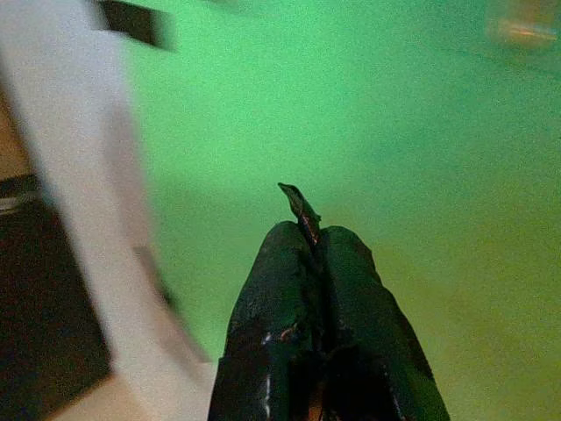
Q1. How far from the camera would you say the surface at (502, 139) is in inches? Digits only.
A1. 3.3

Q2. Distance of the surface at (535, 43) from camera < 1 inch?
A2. No

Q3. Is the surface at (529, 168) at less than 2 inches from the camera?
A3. No

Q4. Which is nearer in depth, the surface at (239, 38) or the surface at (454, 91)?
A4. surface at (454, 91)

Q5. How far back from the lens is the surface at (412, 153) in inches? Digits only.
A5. 4.0

